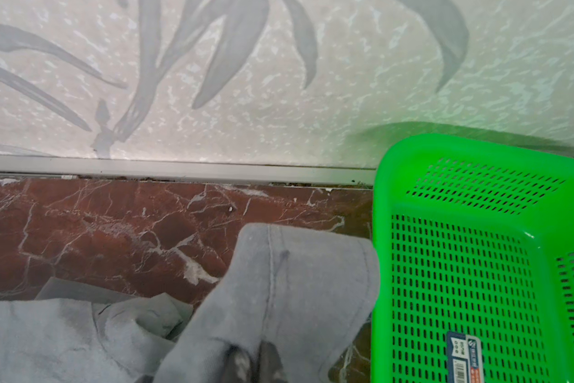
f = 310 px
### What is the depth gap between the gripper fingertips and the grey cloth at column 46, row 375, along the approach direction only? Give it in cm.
around 10.7 cm

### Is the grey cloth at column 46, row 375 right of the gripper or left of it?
left

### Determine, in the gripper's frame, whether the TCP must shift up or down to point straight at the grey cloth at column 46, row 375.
down

